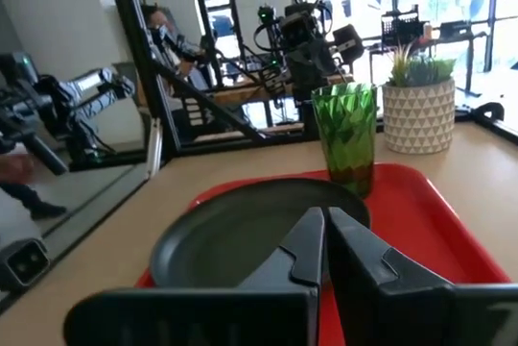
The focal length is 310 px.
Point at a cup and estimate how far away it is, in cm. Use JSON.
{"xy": [343, 101], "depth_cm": 41.5}
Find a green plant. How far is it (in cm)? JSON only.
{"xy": [418, 71], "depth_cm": 56.4}
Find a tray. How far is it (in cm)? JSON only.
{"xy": [415, 222], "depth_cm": 38.9}
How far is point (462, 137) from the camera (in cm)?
65.0
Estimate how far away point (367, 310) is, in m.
0.064
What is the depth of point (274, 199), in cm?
47.4
